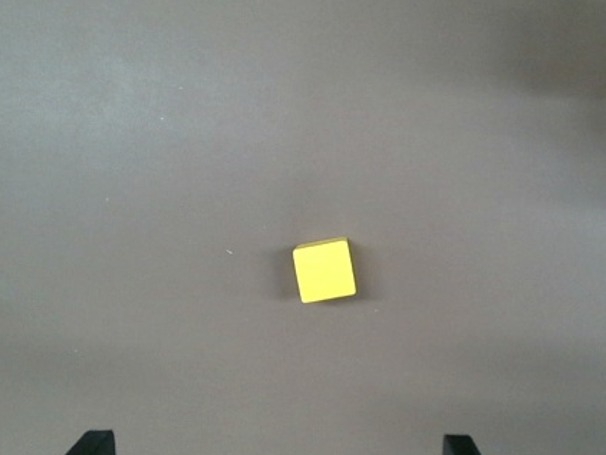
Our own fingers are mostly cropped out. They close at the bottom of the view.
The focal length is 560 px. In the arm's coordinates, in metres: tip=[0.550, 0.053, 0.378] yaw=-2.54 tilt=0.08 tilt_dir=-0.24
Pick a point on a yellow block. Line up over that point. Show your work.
Yellow block: pixel (325, 276)
Going straight down, the gripper lands at: (324, 290)
Gap right in the picture ≈ 0.001 m
Gap up in the picture ≈ 0.012 m
Picture right, in the arm's axes = (cos(yaw), sin(yaw)) = (cos(-2.54), sin(-2.54)) = (-0.824, -0.566)
Picture up, in the arm's axes = (-sin(yaw), cos(yaw)) = (0.566, -0.824)
Move = gap right × picture right + gap up × picture up = 0.001 × (-0.824, -0.566) + 0.012 × (0.566, -0.824) = (0.006, -0.010) m
Target = tip + move = (0.550, 0.053) + (0.006, -0.010) = (0.556, 0.043) m
Length of the move = √(0.006² + (-0.010)²) = 0.012 m
Lined up before moving (within 0.02 m)? 0.012 < 0.02, so yes
